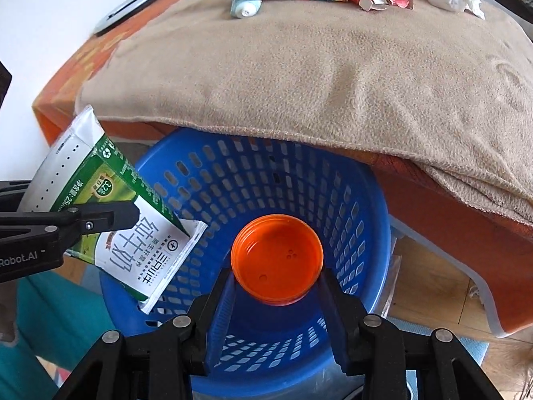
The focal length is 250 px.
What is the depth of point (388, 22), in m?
0.168
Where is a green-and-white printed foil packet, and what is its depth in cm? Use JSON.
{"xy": [72, 173], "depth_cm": 10.4}
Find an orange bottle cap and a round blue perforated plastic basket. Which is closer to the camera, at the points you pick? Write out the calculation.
Orange bottle cap: pixel (276, 253), depth ≈ 13.5 cm
Round blue perforated plastic basket: pixel (220, 181), depth ≈ 31.0 cm
Depths: 13.5 < 31.0
Answer: orange bottle cap
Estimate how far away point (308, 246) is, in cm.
13.2
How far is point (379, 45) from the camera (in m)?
0.153
